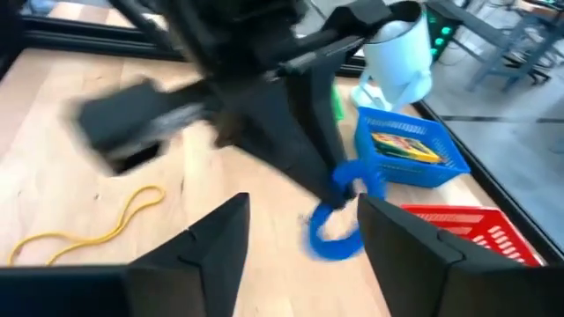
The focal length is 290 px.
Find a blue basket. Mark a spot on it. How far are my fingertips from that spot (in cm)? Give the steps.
Where the fingertips would meet: at (308, 205), depth ≈ 10.9 cm
Blue basket: at (404, 171), depth ≈ 41.2 cm
Forward = object depth - fingertip depth = 41.2 - 10.9 = 30.3 cm
Right of the fingertips ≈ 16.7 cm
Down from the fingertips ≈ 0.3 cm
Total distance = √(forward² + right² + down²) = √(30.3² + 16.7² + 0.3²) = 34.6 cm
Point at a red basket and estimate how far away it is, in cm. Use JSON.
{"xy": [478, 224], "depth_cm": 37.3}
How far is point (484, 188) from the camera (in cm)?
47.9
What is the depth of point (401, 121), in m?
0.475
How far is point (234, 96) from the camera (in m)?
0.124
